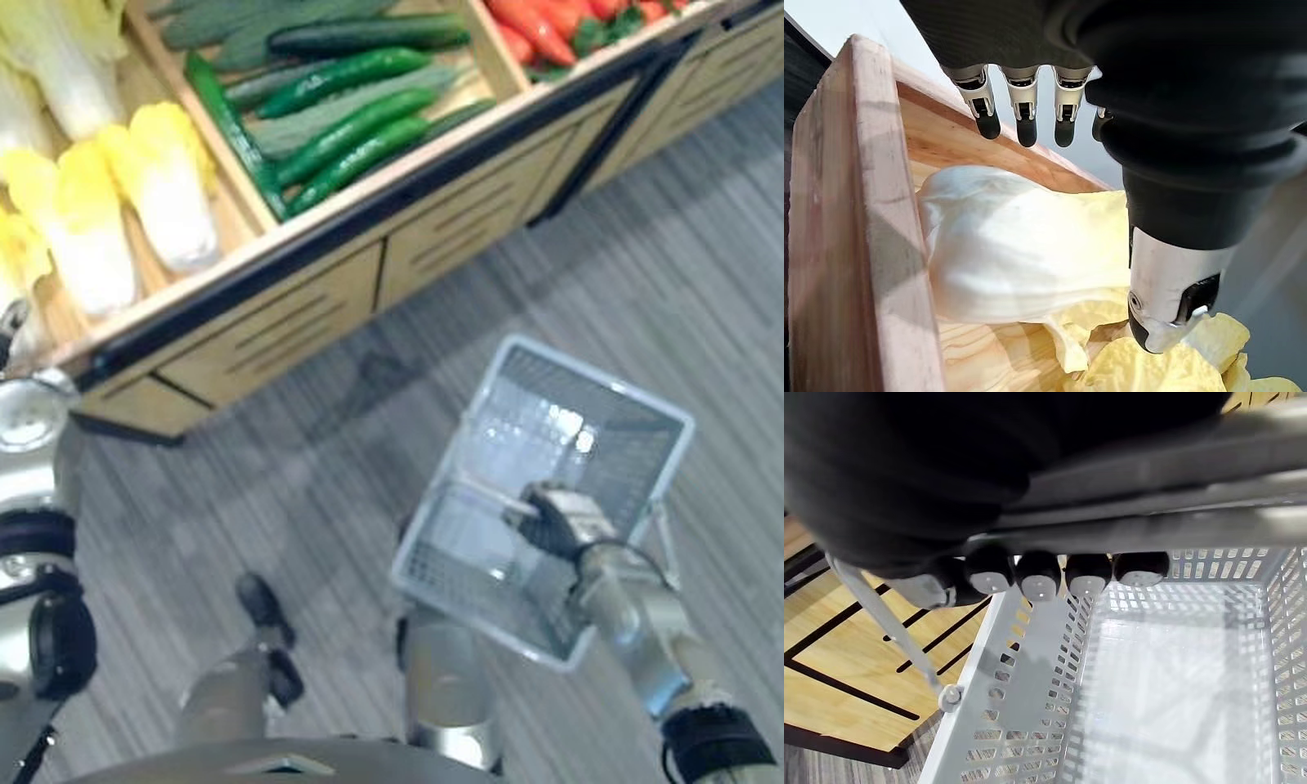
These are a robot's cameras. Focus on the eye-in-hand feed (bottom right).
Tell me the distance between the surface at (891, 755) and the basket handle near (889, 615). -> About 97.3 cm
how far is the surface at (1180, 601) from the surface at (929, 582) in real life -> About 33.2 cm
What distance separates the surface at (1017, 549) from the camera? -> About 8.2 cm
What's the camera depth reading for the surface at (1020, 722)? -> About 21.8 cm
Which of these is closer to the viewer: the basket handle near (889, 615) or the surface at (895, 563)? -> The surface at (895, 563)
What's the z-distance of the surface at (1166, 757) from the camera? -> About 26.6 cm
